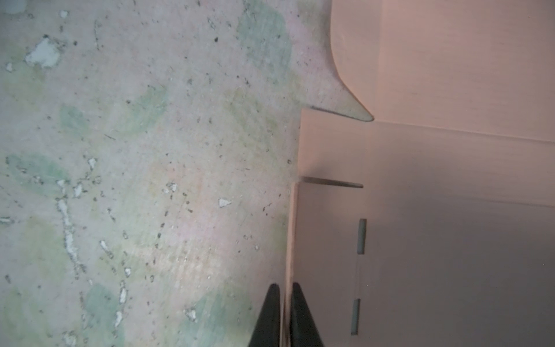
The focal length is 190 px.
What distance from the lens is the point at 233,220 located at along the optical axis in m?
0.116

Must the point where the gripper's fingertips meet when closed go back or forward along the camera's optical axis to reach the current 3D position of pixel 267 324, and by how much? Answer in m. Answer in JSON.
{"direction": "back", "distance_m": 0.026}

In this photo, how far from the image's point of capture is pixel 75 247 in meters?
0.110

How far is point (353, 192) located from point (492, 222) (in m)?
0.090

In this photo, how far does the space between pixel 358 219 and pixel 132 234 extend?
0.133 metres

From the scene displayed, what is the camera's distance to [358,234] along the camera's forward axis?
0.119 meters

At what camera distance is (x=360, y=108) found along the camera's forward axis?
12.2 cm

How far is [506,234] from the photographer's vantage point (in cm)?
12.2

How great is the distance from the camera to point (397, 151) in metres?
0.120

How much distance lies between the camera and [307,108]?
120mm

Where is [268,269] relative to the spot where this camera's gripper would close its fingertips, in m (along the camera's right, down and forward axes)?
(-0.007, -0.001, 0.023)

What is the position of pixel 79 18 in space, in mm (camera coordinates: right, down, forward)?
(-117, -88, 113)

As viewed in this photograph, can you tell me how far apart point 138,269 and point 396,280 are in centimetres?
15.3

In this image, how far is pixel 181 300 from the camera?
0.113m

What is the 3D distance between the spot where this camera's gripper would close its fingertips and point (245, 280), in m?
0.030

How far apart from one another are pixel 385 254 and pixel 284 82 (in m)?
0.115

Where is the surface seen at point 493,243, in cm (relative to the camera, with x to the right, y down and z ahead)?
(13.2, 3.6, 12.2)

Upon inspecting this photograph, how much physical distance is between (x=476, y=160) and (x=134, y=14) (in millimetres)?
221

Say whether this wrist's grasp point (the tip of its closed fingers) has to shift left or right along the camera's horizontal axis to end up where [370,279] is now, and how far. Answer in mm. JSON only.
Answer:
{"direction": "right", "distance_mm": 54}

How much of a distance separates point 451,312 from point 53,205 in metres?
0.242

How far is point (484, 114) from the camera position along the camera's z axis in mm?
121

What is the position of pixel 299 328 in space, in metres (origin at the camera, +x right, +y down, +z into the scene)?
(0.006, 0.047, 0.067)
